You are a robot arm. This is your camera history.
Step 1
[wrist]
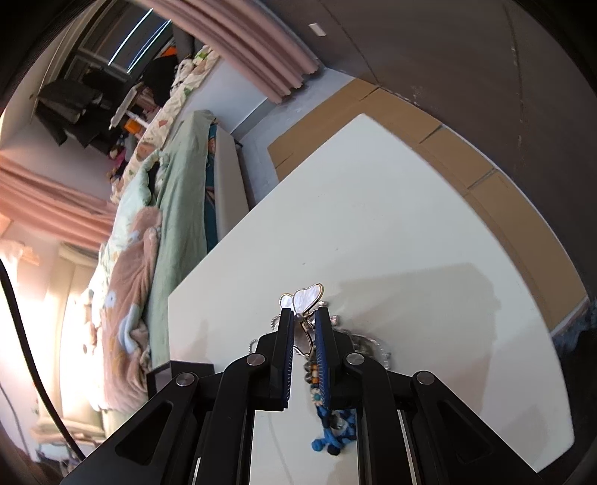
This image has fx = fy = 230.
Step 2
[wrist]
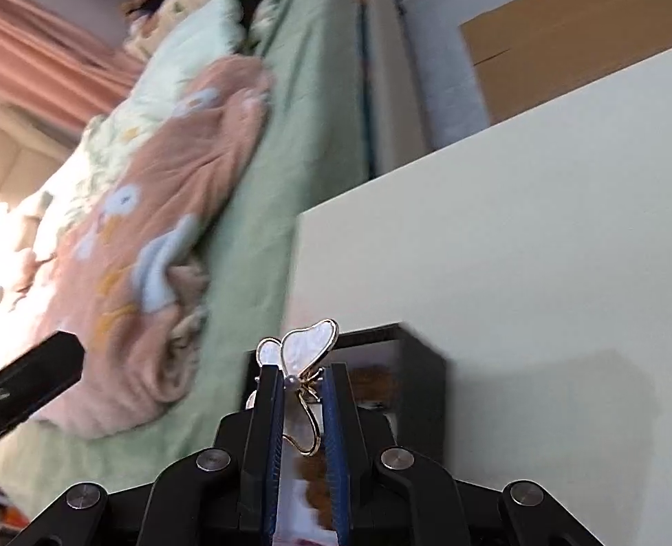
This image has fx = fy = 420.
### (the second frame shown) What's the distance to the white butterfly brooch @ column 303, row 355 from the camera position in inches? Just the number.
5.1

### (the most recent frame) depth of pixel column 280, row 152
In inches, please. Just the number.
19.2

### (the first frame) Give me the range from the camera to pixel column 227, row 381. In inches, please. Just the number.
2.6

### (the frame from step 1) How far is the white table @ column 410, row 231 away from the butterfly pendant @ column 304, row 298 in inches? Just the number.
3.5

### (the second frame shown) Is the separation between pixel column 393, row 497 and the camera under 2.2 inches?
no

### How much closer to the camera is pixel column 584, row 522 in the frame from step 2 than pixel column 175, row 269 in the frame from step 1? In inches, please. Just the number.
12.6

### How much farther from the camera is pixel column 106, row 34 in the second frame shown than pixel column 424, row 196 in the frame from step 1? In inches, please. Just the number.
58.2

